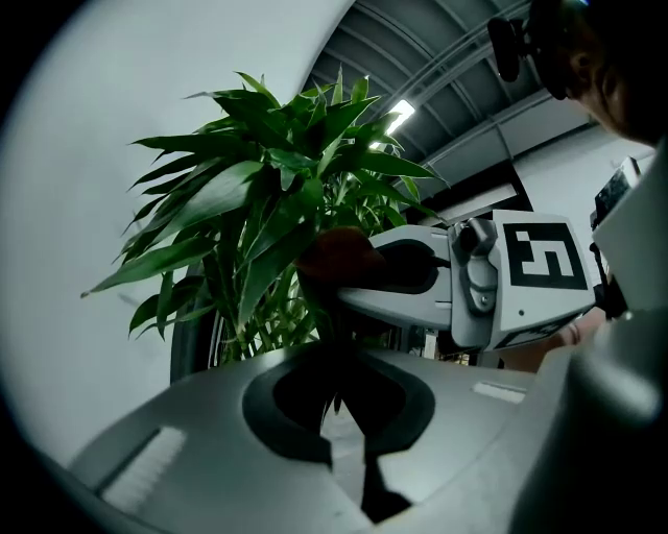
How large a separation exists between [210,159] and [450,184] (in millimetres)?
2626

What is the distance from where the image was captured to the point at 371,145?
11.38 inches

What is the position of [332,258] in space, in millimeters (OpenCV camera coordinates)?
(-1, -5, 110)

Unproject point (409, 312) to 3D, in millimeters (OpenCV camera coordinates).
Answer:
(56, 35, 106)

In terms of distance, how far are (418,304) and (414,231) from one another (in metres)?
0.073

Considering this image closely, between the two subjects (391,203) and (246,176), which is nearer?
(246,176)

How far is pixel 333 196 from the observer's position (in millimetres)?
351

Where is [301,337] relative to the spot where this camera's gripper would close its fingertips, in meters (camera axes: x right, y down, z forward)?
(-0.079, 0.106, 0.212)

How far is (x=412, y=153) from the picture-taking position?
1834mm

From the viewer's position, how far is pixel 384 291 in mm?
122

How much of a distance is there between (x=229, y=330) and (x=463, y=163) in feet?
8.408

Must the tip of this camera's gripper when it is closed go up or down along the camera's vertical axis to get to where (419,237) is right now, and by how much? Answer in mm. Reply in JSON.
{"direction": "up", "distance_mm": 79}

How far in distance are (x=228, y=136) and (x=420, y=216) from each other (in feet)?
10.643

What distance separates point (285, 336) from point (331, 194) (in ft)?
1.074

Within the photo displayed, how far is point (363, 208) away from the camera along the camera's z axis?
38.8cm

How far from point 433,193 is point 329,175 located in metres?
2.522

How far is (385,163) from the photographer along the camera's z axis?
220mm

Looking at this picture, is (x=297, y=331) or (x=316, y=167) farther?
(x=297, y=331)

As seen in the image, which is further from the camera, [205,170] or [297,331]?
[297,331]

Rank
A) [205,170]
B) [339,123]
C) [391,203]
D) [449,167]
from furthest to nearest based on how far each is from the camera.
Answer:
[449,167]
[391,203]
[339,123]
[205,170]

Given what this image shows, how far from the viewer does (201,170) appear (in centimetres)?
15.4

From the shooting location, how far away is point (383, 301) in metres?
0.117

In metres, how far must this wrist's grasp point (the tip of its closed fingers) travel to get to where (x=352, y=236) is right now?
0.074

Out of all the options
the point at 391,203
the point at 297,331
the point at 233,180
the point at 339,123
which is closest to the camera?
the point at 233,180

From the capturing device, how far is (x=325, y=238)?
0.355ft

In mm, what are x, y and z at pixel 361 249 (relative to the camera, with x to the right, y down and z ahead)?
(21, -11, 114)

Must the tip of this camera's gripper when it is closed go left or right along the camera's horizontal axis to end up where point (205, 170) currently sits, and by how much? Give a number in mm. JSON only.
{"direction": "left", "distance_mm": 178}
